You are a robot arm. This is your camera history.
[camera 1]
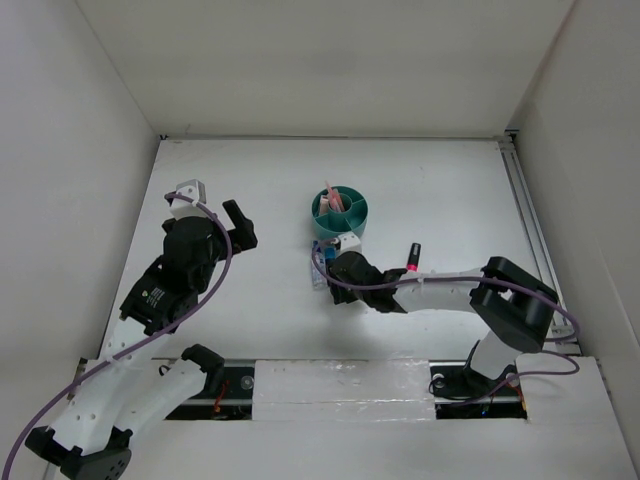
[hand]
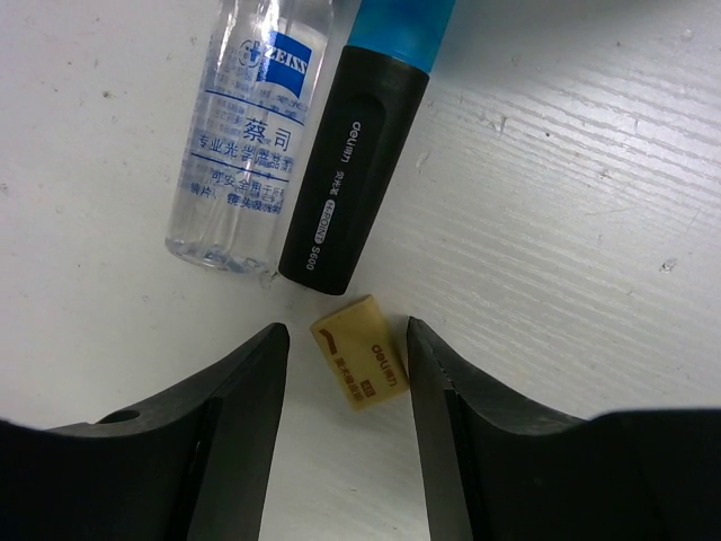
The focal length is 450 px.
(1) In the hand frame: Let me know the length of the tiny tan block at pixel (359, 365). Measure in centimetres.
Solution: Along its longest axis, the tiny tan block at pixel (359, 365) measures 3.2 cm.
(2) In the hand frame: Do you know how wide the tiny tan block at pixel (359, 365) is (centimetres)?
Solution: The tiny tan block at pixel (359, 365) has a width of 2.2 cm.
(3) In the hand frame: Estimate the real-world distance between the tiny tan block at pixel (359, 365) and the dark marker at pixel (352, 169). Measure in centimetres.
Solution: The distance of the tiny tan block at pixel (359, 365) from the dark marker at pixel (352, 169) is about 6.2 cm.
